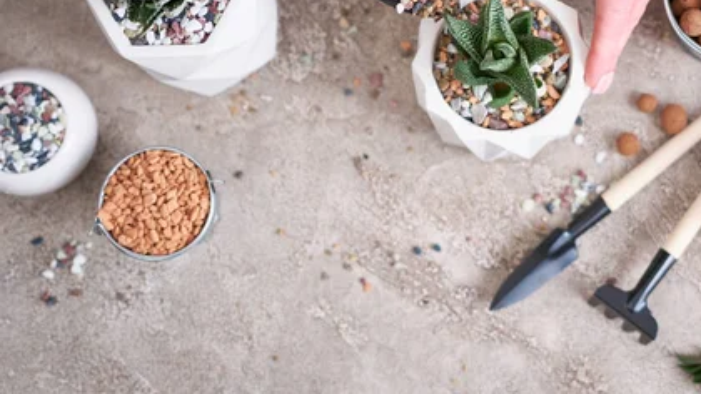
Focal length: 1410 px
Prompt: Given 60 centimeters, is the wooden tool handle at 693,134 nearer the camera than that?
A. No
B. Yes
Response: A

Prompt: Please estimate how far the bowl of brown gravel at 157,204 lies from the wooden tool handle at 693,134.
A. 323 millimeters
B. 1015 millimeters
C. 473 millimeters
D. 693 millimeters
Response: A

